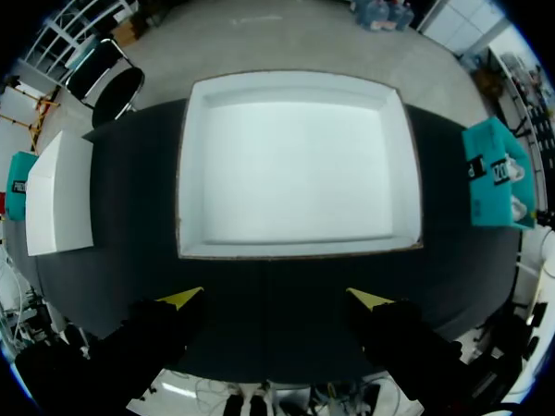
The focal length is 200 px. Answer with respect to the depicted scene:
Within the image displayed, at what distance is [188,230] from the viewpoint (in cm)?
27.4

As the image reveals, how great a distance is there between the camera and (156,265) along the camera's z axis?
13.57 inches

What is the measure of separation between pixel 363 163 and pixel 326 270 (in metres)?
0.221

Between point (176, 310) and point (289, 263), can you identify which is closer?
point (176, 310)

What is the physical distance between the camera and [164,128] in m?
0.361

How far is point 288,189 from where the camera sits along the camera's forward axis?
351mm

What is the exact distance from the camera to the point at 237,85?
0.955 ft

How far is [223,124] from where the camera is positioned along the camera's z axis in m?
0.360

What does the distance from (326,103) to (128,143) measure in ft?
1.547

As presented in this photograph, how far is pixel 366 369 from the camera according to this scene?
329 mm

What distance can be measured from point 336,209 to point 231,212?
191mm

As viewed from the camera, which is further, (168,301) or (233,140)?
(233,140)

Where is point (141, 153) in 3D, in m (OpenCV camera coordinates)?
(-0.313, -0.129, 0.358)

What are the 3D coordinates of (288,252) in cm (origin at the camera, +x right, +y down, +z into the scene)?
(1.4, 6.1, 26.1)

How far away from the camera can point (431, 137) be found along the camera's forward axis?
14.20 inches

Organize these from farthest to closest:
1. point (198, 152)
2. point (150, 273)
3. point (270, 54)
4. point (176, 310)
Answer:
point (270, 54), point (150, 273), point (198, 152), point (176, 310)

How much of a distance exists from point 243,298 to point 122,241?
1.032 ft

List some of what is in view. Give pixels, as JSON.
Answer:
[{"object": "white box", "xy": [293, 247]}, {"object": "teal shoebox", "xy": [492, 175]}]
